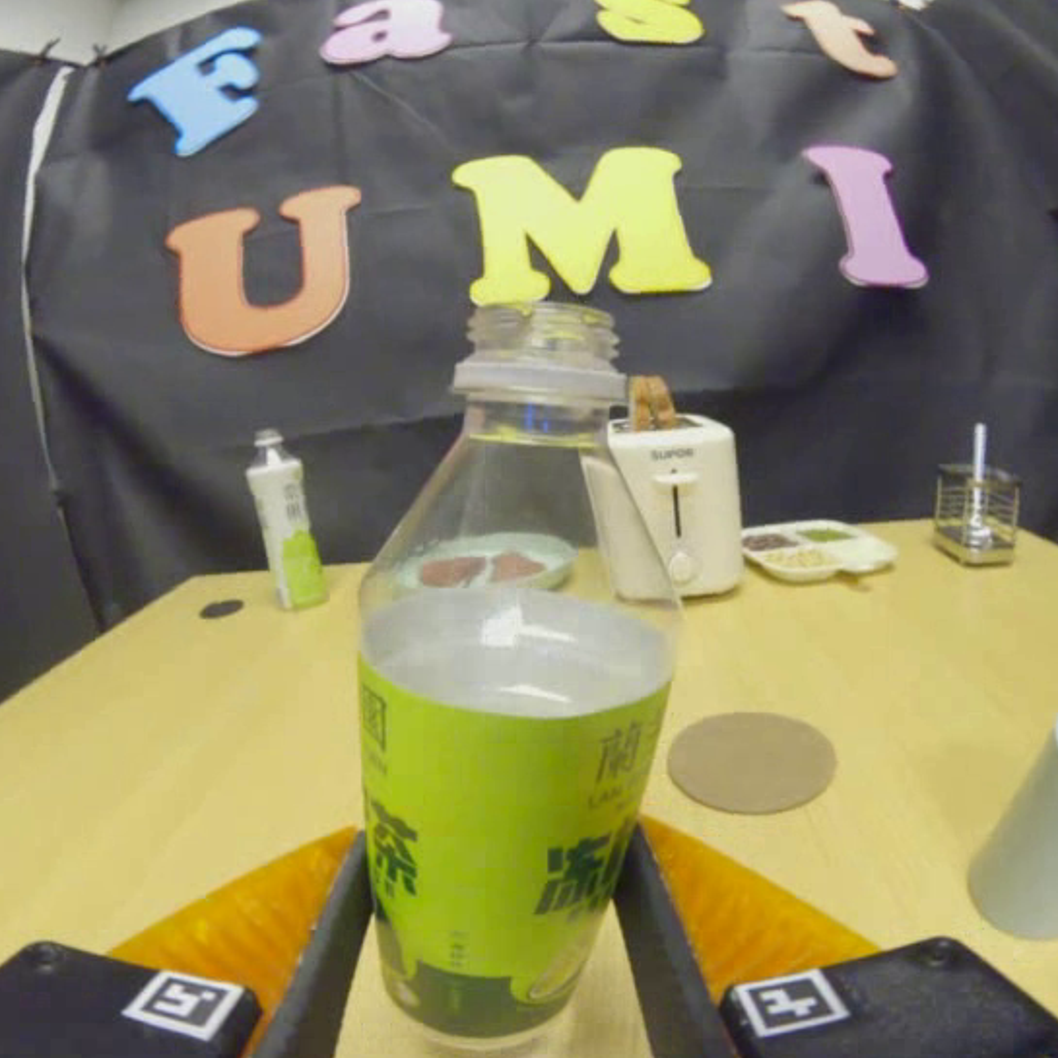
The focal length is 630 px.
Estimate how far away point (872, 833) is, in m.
0.242
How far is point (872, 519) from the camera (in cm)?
82.4
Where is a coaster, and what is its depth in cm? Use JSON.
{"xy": [748, 763], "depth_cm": 31.4}
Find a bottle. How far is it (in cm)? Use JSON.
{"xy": [515, 598], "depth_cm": 10.1}
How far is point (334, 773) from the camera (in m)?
0.363
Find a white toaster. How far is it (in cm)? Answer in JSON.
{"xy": [670, 459], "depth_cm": 49.3}
